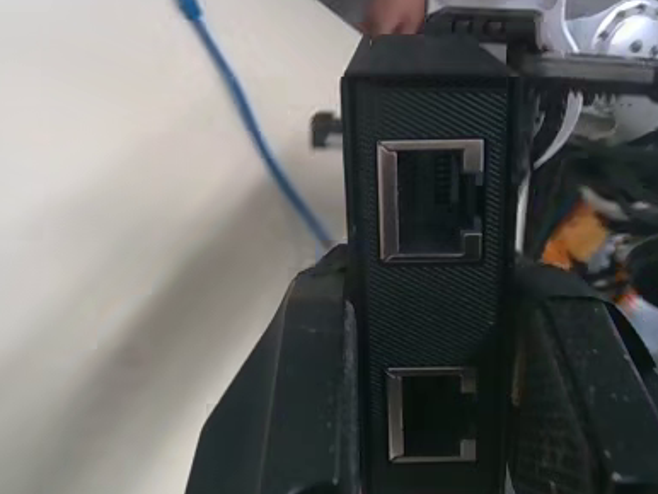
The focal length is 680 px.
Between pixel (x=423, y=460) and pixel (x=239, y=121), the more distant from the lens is pixel (x=239, y=121).
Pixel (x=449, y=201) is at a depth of 7.9 cm.
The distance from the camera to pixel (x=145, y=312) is 25.9 cm.
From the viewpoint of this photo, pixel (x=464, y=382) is 8.4 cm away.
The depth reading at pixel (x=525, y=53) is 21.0 cm.
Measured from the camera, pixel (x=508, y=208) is 8.0 cm away.
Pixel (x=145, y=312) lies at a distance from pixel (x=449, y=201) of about 20.0 cm.
